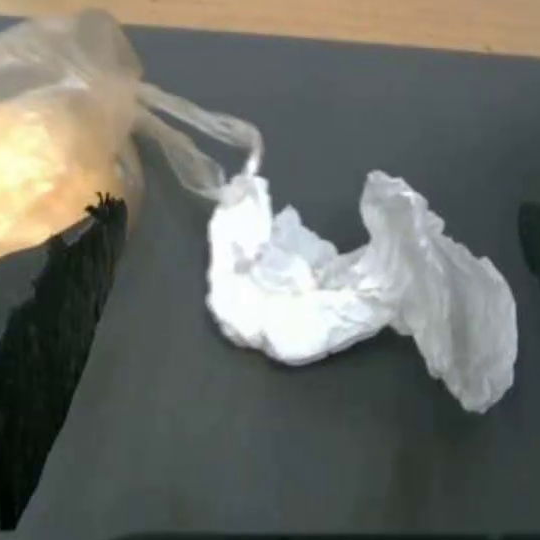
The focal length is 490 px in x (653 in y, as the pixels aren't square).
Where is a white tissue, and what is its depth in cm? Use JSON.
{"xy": [290, 299], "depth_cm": 17.9}
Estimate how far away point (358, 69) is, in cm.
29.7
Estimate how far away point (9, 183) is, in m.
0.169
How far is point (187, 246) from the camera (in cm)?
21.0
